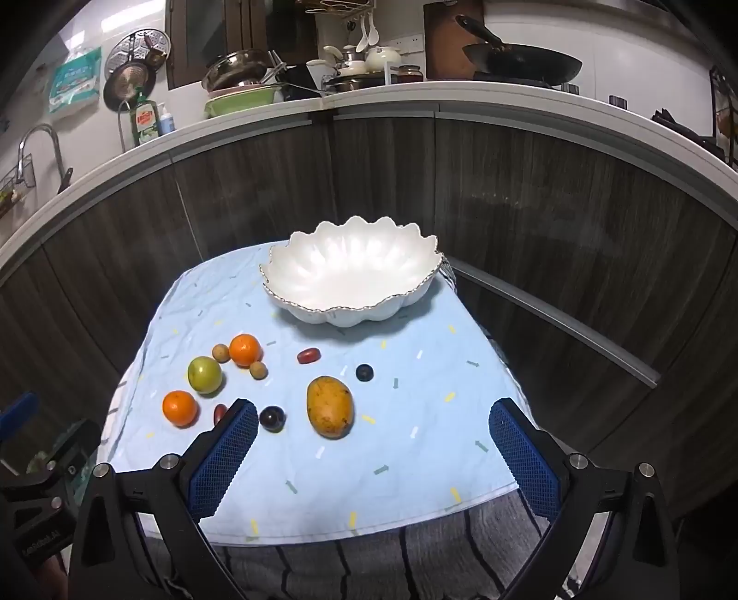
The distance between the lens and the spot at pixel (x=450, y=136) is 45 centimetres.
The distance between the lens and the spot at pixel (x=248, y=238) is 71 centimetres.
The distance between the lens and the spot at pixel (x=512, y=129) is 35 centimetres.
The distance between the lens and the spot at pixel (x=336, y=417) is 26 centimetres.
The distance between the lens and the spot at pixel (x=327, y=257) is 53 centimetres.
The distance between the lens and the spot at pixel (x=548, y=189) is 37 centimetres.
